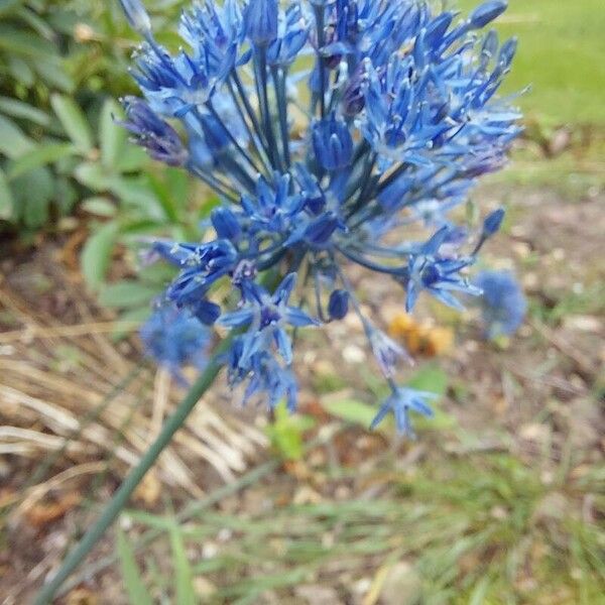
[INFO] sensor-to-green leaf @ (98, 254) distance: 65.7 cm.
[INFO] straight-line distance the green leaf @ (98, 254) to the allium caeruleum flower @ (175, 339): 6.8 cm.
[INFO] depth at the spot at (106, 363): 70.2 cm.
[INFO] the allium caeruleum flower @ (175, 339) depth estimate: 63.1 cm.
[INFO] relative depth the spot at (339, 457) wrt the spot at (312, 240): 23.8 cm.
[INFO] the spot at (180, 498) → the spot at (106, 363) length: 10.1 cm.
